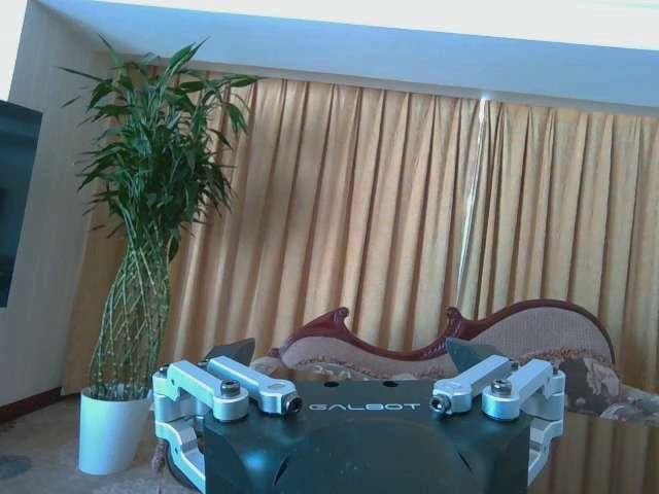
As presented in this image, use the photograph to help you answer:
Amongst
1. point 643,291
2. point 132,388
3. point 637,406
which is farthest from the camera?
point 643,291

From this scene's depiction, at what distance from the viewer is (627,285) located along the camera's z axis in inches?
100.68

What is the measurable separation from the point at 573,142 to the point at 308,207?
1799mm

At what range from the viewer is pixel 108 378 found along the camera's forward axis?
1.96m

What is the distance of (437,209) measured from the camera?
8.594 ft

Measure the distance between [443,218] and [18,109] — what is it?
91.80 inches

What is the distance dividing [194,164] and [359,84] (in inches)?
54.33

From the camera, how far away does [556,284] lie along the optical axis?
2576 mm

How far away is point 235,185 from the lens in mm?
2702

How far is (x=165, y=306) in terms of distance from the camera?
2.07 metres

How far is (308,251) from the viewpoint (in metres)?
2.70

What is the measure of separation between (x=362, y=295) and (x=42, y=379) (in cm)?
207.0

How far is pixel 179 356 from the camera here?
250.2 centimetres

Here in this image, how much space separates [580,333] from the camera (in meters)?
1.95

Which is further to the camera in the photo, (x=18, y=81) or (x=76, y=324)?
(x=76, y=324)

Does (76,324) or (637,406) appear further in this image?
(76,324)

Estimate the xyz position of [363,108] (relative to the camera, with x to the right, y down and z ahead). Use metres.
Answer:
(0.222, -0.971, 2.721)

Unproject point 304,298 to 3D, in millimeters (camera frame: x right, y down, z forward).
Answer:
(-176, 305, 2672)

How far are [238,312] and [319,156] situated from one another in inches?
45.78

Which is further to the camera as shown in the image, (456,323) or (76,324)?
(76,324)

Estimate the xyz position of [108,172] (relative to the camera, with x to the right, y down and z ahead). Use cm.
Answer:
(-116.6, -42.2, 211.1)

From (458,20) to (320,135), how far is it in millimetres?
1114

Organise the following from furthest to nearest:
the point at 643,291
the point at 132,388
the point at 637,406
the point at 643,291 > the point at 132,388 > the point at 637,406
